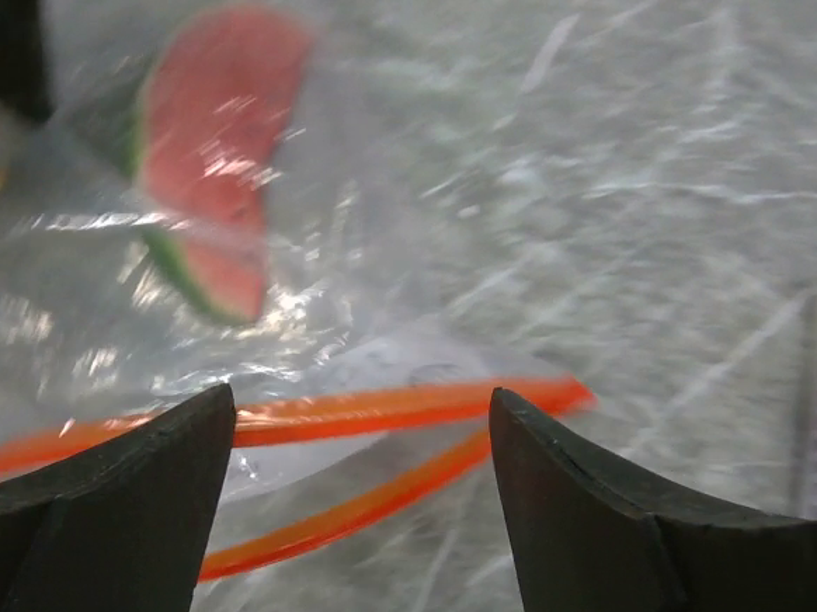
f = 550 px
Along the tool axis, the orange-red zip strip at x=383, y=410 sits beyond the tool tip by 0.049 m.
